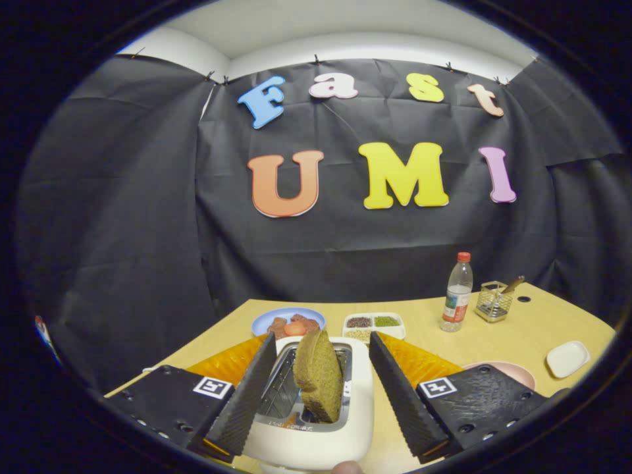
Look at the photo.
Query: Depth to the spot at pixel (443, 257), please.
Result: Roughly 0.756 m.
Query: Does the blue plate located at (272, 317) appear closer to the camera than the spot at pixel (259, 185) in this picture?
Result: Yes.
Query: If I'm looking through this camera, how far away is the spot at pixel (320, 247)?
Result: Roughly 0.830 m.
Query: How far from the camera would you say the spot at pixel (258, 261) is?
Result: Roughly 0.856 m.
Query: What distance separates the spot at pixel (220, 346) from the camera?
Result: Roughly 0.428 m.
